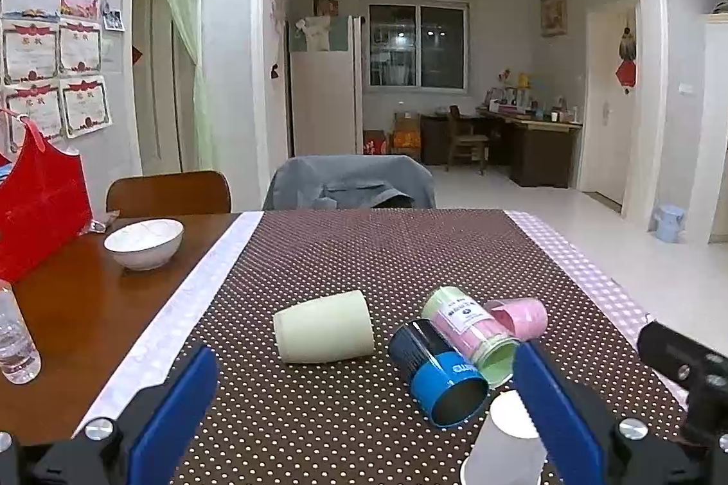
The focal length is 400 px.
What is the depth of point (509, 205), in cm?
338.4
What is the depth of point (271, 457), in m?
0.32
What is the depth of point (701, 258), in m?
2.27
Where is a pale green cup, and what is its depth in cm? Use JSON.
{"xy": [325, 336], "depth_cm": 42.1}
